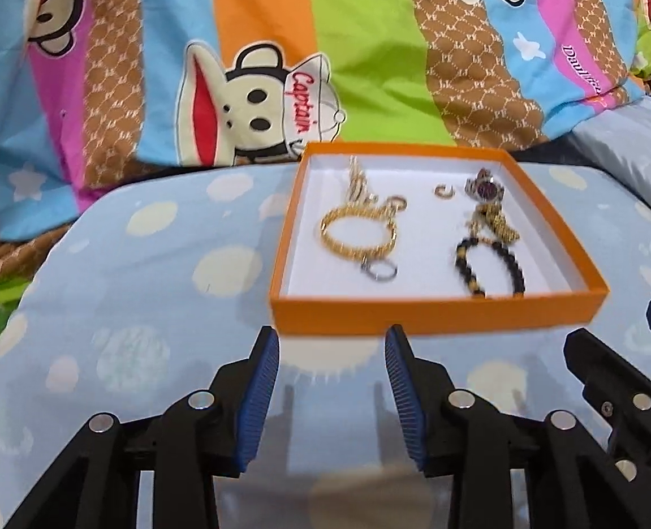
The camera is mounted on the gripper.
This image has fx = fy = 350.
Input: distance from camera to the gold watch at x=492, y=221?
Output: 26.0 centimeters
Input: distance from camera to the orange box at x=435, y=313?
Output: 17.6 centimeters
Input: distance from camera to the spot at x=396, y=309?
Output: 17.5 centimeters
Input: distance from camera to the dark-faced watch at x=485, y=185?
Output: 28.6 centimeters
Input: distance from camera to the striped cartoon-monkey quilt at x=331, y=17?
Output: 37.5 centimeters
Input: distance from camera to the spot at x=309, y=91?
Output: 40.9 centimeters
